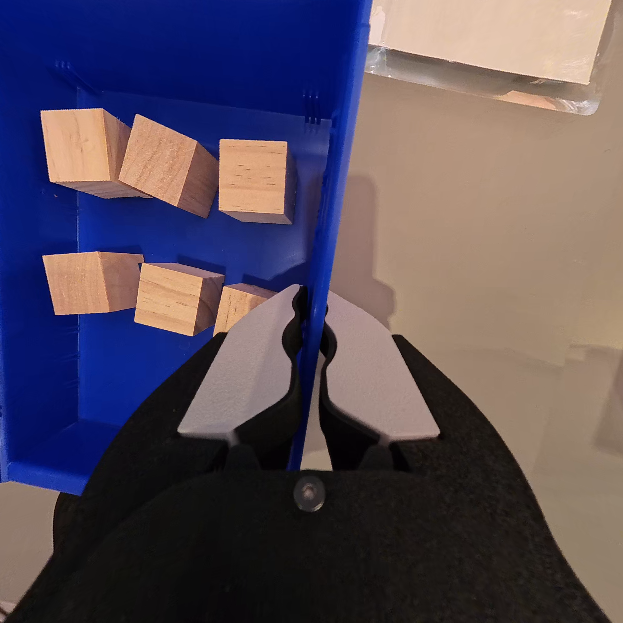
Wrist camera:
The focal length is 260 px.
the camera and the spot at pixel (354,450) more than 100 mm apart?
No

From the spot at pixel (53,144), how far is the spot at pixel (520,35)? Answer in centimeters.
28.8 cm

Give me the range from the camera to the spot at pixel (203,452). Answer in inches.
2.3 in

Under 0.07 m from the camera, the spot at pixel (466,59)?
No

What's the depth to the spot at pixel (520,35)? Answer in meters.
0.160 m

